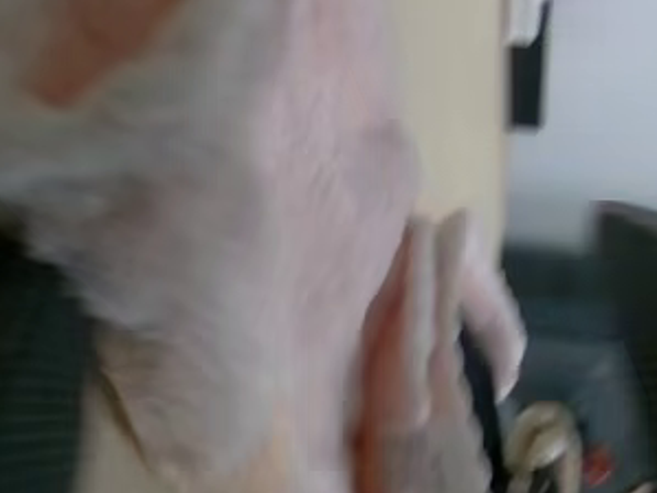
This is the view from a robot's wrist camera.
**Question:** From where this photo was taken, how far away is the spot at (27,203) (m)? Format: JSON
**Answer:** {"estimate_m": 0.07}

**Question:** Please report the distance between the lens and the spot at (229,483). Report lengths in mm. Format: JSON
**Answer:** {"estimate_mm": 105}

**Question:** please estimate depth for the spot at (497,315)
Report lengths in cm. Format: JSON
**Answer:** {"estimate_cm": 33}

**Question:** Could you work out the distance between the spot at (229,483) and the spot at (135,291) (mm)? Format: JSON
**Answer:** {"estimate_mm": 37}

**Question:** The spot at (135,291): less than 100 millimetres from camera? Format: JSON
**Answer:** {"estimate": true}

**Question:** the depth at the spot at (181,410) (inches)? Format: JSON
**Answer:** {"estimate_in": 4}

